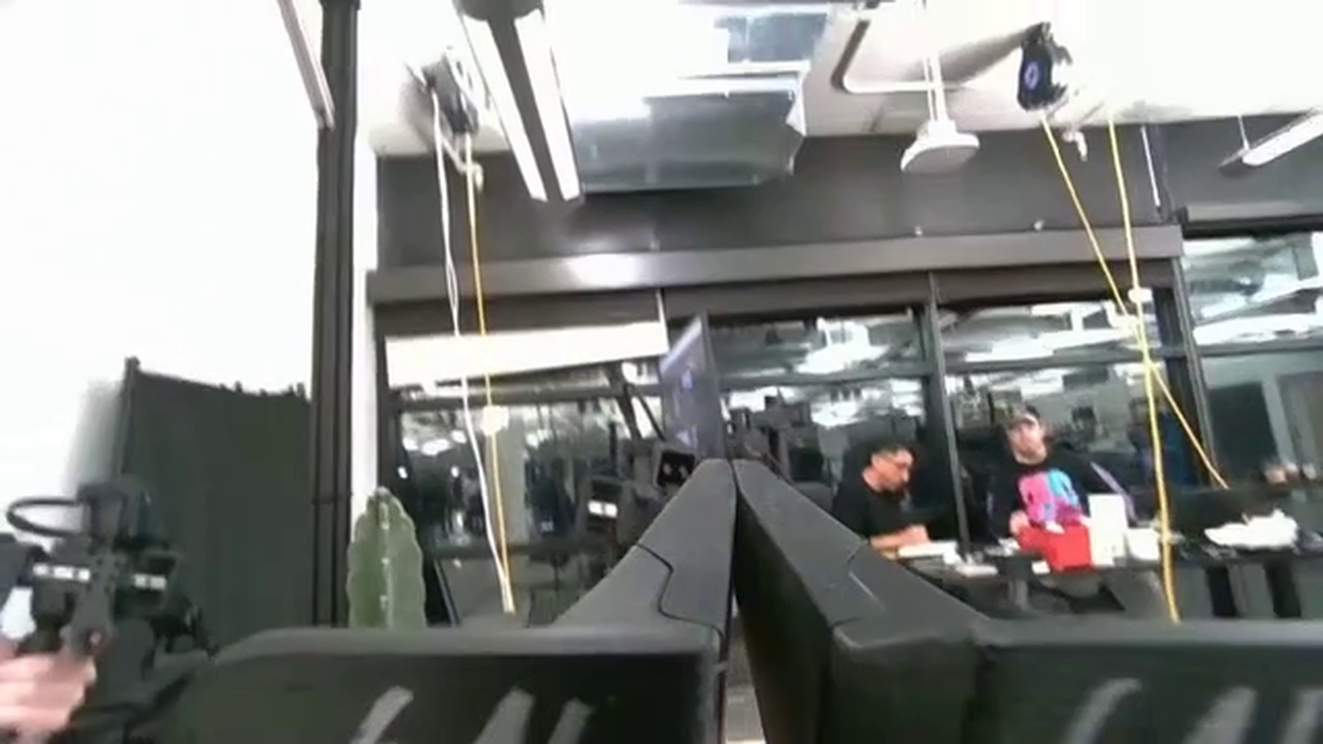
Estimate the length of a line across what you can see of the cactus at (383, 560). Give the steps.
Real size ~ 6.7 cm
Edges: (348, 560), (422, 560)
Size in the image = 422 - 348 = 74 px
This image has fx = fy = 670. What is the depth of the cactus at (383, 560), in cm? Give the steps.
Depth = focal length * real size / size in the image = 670 * 6.7 / 74 = 60.7 cm
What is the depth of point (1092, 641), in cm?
3.6
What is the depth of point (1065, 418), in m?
4.131
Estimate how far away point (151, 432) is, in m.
2.803
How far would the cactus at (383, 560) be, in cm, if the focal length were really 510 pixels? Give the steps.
Depth = focal length * real size / size in the image = 510 * 6.7 / 74 = 46.2 cm
